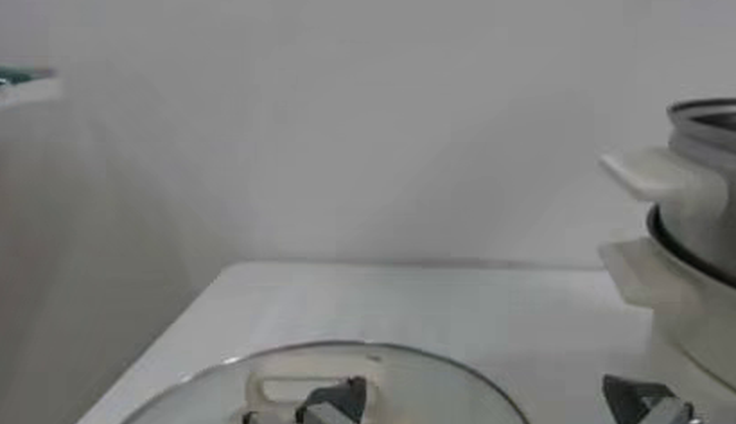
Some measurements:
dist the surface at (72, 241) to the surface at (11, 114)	0.15 metres
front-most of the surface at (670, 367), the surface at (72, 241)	The surface at (670, 367)
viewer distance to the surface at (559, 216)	0.66 metres
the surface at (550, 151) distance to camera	0.64 metres
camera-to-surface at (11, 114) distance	0.72 metres
